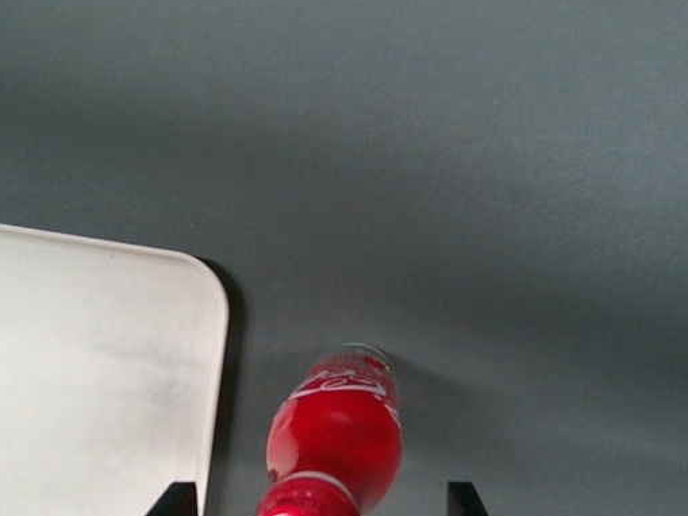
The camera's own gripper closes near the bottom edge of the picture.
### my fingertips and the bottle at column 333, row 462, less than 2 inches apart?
yes

